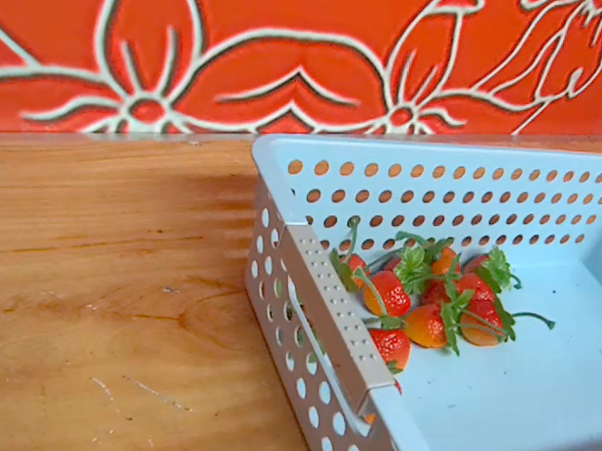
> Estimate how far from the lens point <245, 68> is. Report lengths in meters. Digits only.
0.467
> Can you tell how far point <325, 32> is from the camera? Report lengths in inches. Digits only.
18.9
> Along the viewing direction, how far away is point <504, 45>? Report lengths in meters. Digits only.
0.569
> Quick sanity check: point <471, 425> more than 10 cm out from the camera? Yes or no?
yes
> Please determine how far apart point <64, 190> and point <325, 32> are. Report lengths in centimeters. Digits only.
22.4
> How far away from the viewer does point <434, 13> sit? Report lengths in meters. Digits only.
0.516
